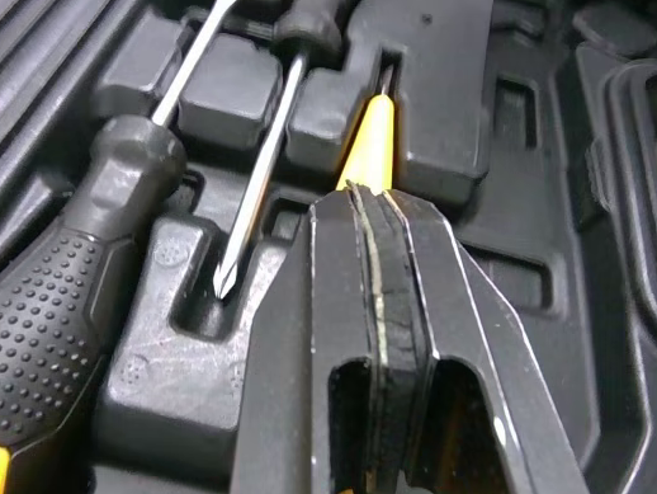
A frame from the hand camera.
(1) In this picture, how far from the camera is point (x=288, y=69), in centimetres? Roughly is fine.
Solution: Approx. 13 centimetres
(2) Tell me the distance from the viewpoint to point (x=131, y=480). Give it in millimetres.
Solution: Approx. 85 millimetres
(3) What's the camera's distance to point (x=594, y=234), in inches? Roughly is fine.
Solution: Approx. 4 inches
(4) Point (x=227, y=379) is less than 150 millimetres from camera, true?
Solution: Yes
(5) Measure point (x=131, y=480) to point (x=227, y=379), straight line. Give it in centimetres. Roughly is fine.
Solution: Approx. 2 centimetres
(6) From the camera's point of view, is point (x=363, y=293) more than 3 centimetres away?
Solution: Yes
